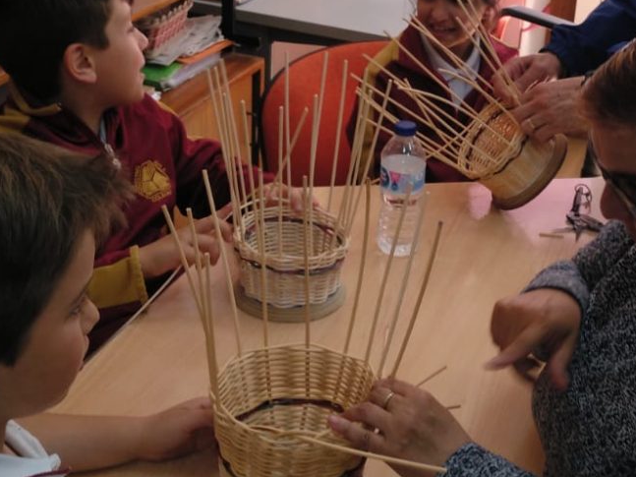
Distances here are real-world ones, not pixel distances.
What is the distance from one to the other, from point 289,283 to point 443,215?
0.44 metres

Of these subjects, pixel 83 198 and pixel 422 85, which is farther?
pixel 422 85

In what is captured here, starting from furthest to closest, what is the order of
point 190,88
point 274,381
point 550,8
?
point 550,8
point 190,88
point 274,381

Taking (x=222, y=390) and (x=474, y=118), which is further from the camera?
(x=474, y=118)

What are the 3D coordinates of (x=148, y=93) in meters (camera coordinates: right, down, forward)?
(-0.41, -0.35, 2.33)

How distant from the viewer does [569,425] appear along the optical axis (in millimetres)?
1066

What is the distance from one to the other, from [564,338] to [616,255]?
0.19 m

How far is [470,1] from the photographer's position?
213cm

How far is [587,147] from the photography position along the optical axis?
79.7 inches

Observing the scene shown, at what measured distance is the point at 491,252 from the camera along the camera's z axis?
161 centimetres

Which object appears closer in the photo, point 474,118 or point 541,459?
point 541,459

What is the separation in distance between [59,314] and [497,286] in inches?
30.9

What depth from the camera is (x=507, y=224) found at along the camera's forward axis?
66.7 inches

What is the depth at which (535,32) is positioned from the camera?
3.76 meters

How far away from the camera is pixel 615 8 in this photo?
2.04 meters

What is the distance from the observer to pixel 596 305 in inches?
46.8

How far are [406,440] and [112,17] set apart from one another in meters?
1.13

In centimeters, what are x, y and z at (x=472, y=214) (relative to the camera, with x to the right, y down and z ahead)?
(29, -4, 172)

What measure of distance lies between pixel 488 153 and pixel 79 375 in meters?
0.78

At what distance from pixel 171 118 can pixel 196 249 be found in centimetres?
101

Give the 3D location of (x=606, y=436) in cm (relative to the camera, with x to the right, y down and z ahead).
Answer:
(31, 21, 100)

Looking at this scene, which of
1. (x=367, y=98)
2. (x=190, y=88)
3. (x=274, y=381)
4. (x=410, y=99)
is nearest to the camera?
(x=274, y=381)

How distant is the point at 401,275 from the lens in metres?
1.53
